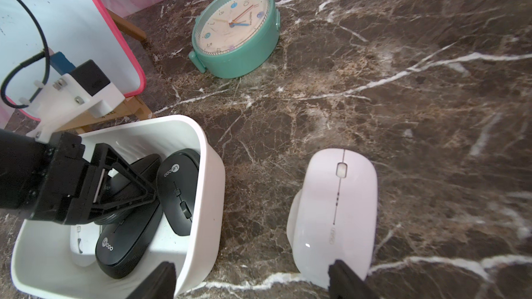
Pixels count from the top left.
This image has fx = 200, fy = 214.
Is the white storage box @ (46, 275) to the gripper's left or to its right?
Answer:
left
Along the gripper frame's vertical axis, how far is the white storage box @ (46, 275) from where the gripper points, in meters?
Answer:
0.122 meters down
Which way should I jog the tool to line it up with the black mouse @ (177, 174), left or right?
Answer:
left
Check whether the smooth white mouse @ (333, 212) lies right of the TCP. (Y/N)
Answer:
Y
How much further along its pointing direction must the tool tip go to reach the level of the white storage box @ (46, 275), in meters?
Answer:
0.082 meters
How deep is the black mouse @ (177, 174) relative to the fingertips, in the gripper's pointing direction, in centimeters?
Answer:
12.6 centimeters
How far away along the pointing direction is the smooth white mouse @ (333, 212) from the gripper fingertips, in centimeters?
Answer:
5.8 centimeters
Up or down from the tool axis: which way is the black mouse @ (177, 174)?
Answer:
down
